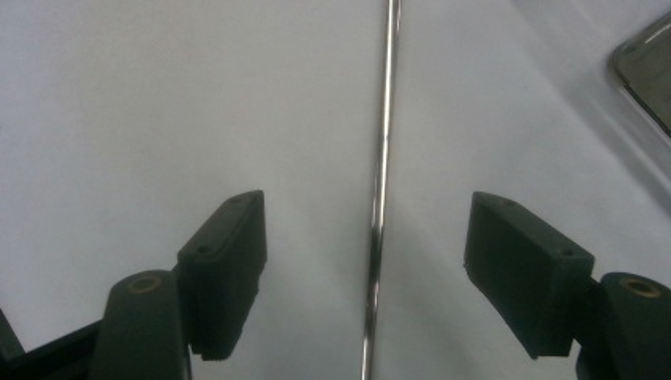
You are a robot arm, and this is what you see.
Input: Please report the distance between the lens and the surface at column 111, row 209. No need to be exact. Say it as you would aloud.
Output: Fourteen centimetres
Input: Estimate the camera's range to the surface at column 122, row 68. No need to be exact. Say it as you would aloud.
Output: Fifteen centimetres
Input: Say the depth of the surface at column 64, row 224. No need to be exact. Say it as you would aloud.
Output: Fourteen centimetres
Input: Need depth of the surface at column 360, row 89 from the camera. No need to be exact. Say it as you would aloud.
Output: Fifteen centimetres
